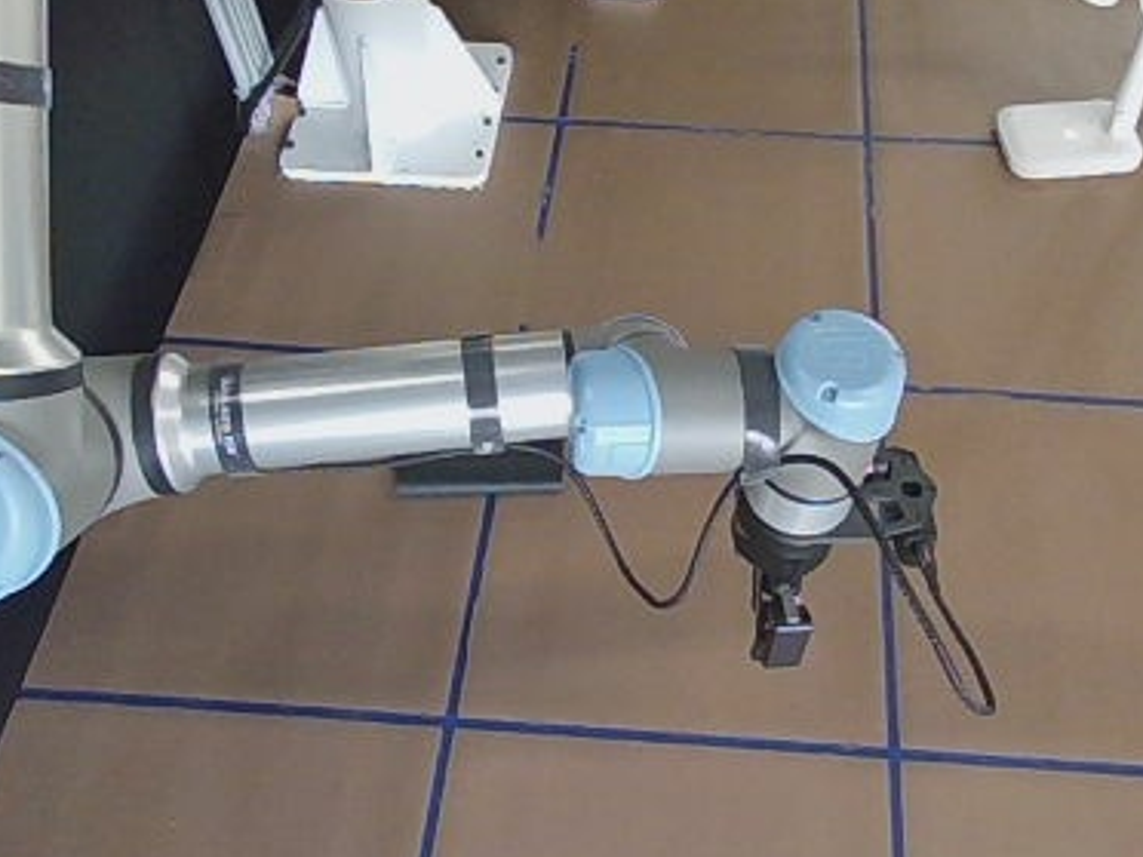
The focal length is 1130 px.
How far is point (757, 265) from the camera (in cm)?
134.2
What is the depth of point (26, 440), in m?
0.584
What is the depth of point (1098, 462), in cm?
118.7
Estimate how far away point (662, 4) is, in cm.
162.9
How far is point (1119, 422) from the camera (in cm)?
121.6
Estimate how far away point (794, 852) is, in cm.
95.9
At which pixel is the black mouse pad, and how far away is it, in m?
(474, 471), 1.151 m
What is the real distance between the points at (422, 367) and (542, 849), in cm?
45.5
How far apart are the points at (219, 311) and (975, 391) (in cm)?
85.5
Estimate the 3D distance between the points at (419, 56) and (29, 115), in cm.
83.3
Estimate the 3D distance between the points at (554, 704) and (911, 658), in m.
0.333
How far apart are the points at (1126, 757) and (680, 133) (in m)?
0.897
